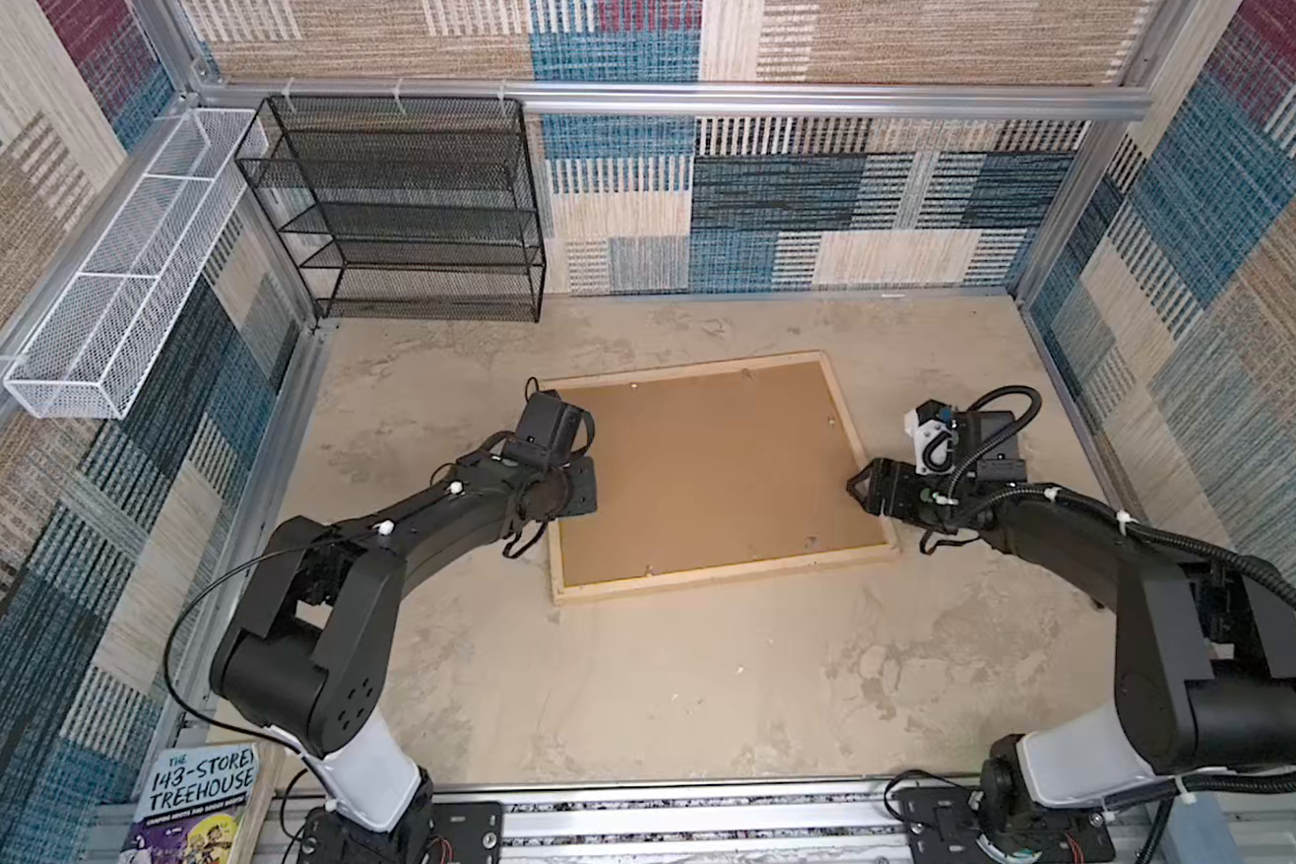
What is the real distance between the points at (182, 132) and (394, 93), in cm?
25.7
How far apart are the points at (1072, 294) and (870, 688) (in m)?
0.695
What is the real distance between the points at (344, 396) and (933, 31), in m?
0.953
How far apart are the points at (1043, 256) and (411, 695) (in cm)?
113.0
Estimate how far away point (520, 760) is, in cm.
80.3
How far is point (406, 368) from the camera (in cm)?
115.6
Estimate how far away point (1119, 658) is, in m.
0.500
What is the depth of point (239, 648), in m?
0.477
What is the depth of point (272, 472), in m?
1.065
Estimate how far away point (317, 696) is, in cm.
45.9
